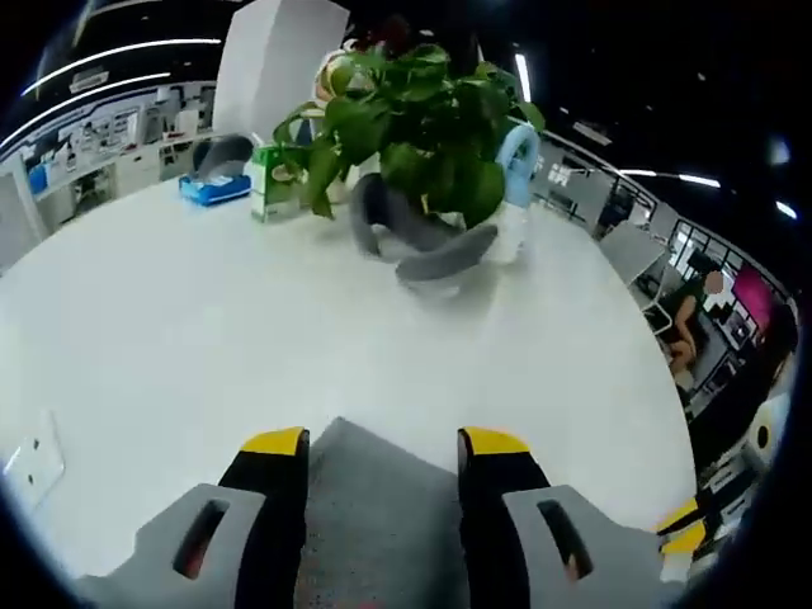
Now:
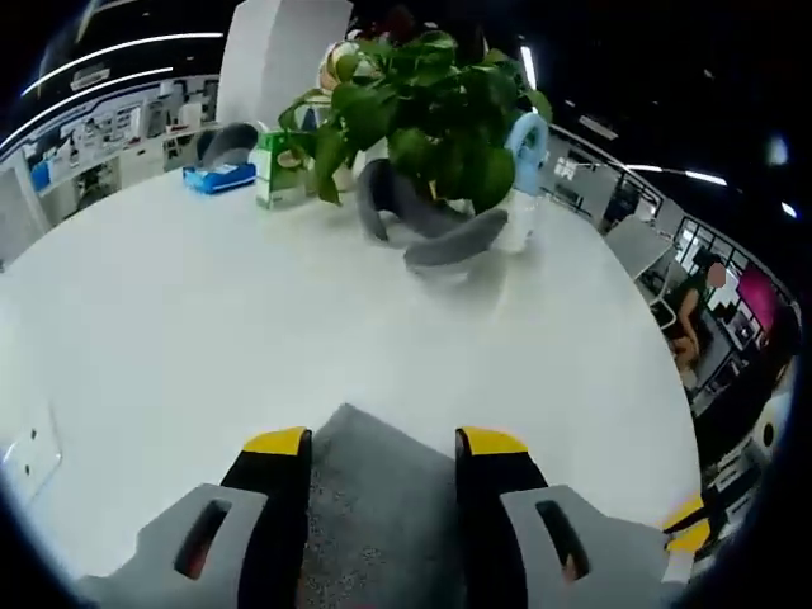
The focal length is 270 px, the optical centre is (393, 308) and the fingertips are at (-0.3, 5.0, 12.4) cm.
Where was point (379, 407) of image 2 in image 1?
[373, 421]
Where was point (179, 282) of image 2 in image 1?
[176, 296]
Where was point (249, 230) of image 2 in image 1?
[244, 243]
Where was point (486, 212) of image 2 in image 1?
[476, 227]
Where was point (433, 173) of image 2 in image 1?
[425, 186]
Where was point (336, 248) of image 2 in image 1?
[330, 261]
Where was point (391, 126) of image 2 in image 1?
[383, 141]
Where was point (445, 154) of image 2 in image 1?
[437, 168]
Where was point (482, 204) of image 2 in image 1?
[473, 219]
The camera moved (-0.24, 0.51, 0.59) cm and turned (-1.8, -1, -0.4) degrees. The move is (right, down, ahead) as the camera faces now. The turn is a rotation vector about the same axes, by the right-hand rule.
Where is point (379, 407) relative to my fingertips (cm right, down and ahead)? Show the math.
Same point in image 1: (373, 421)
Lens distortion: small
Without the rotation = (373, 421) rotated by (1.8, 1, 0.4) degrees = (377, 411)
Parallax in y = 411 − 407 = 4 px, too small to triangulate
Estimated depth ≈ 14.8 cm
Right of the camera ≈ -0.8 cm
Down from the camera ≈ 5.7 cm
From the fingertips = (right, down, depth) − fingertips = (-0.8, 5.7, 14.8) − (-0.3, 5.0, 12.4) = (-0.5, 0.7, 2.4) cm
Is that point where the fingertips would close? no
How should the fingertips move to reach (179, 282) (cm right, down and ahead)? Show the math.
Same point in image 1: (176, 296)
Lens distortion: too large to triangulate
Estimated depth ≈ 18.3 cm
Right of the camera ≈ -19.0 cm
Down from the camera ≈ -2.3 cm
From the fingertips = (right, down, depth) − fingertips = (-19.0, -2.3, 18.3) − (-0.3, 5.0, 12.4) = (-18.7, -7.3, 5.9) cm
Is that point where the fingertips would close? no
